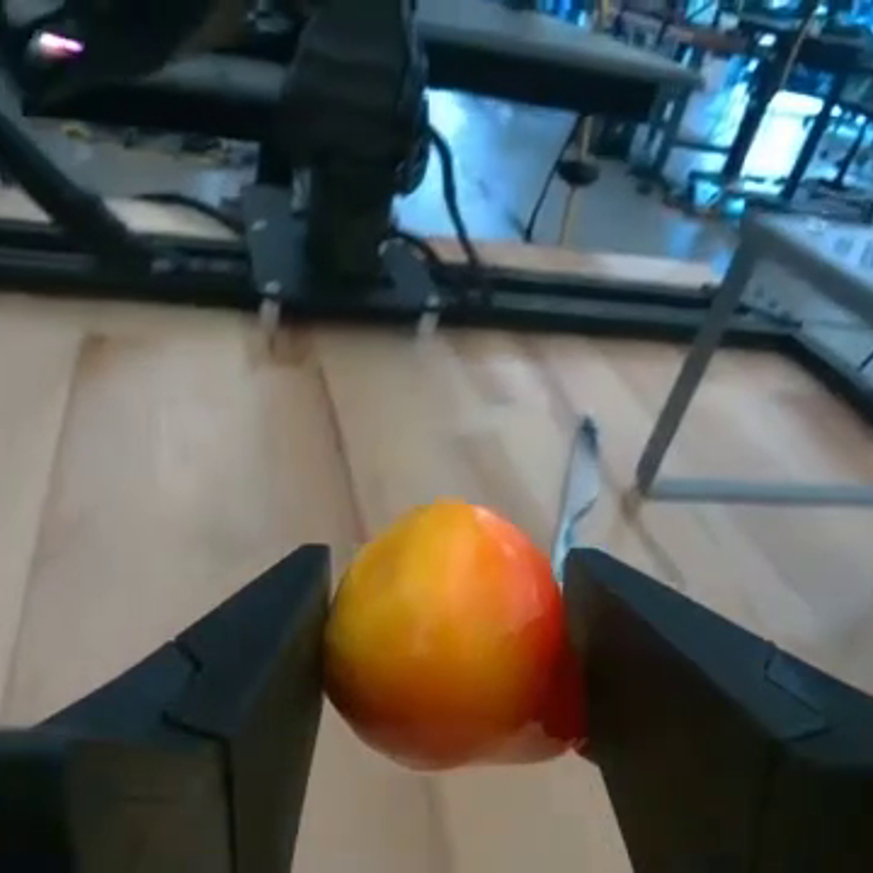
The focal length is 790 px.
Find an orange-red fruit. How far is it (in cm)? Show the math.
Position in the image: (452, 670)
Endpoints: (438, 503), (459, 764)
Span in the image = sqrt((459 - 438)^2 + (764 - 503)^2) = 262 px
Actual span ≈ 2.8 cm
Depth = focal length * actual span / span in the image = 790 * 2.8 / 262 = 8.4 cm
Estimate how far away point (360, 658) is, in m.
0.084
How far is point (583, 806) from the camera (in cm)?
26.2
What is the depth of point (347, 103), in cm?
45.0
